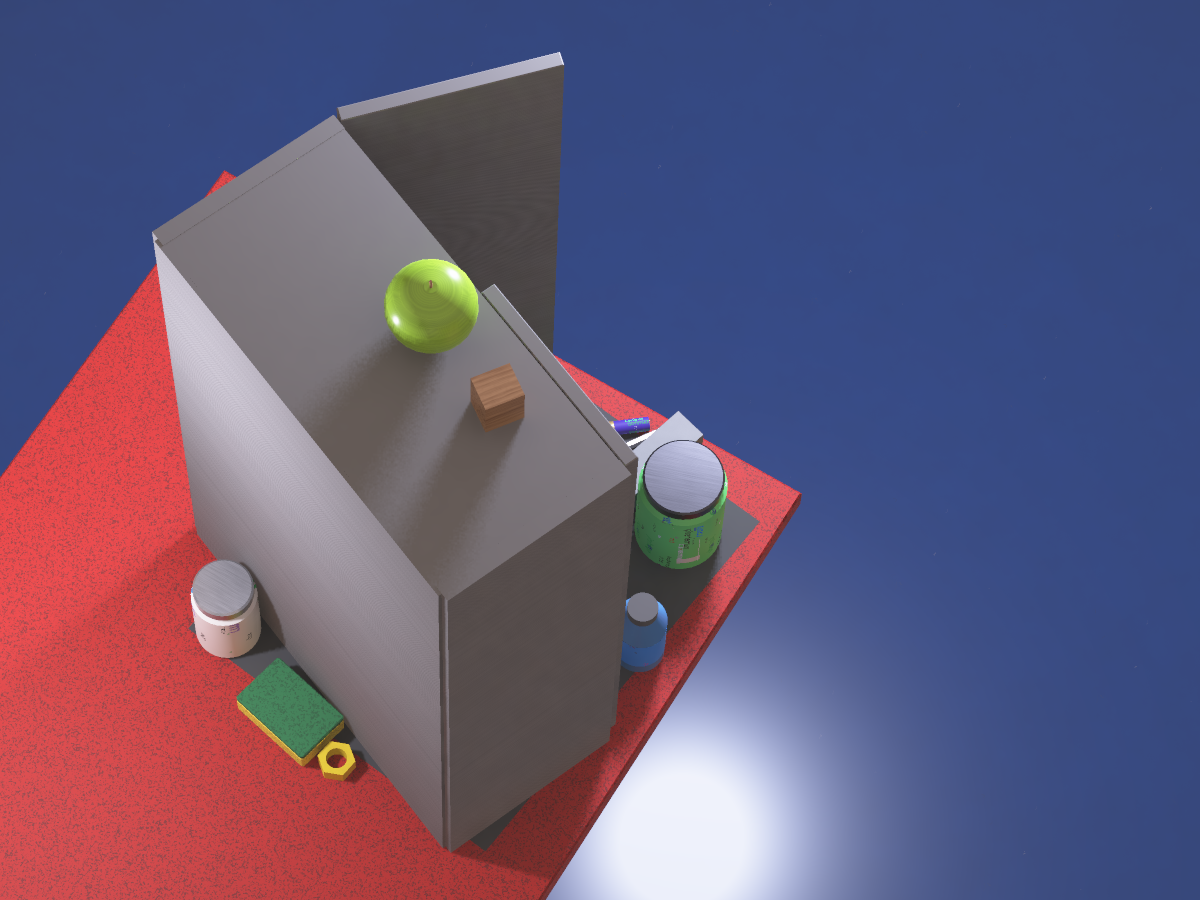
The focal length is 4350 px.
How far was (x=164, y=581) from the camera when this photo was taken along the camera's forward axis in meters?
4.280

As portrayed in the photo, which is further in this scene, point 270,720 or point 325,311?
point 270,720

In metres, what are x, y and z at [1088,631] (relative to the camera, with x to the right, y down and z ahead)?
(0.577, 0.214, 5.143)

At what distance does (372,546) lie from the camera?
3689 mm

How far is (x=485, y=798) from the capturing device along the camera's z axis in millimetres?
4105

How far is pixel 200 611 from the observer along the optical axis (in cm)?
416.7

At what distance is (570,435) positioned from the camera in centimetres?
365.4

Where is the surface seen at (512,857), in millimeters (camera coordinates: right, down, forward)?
(-84, 391, 4173)

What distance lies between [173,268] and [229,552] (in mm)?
562

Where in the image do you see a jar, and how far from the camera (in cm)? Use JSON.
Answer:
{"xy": [225, 608], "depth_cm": 415.1}

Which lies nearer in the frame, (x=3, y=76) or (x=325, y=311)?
(x=325, y=311)

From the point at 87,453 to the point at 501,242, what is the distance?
52.9 centimetres

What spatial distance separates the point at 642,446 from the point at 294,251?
0.686 metres

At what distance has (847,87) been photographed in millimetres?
5434

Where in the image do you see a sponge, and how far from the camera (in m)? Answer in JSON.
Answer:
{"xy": [290, 711], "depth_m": 4.197}

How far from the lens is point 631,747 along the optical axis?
4222 millimetres

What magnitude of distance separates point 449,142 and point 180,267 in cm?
29.8

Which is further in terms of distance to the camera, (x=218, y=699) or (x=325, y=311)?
(x=218, y=699)

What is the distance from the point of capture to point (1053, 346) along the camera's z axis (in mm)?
5295
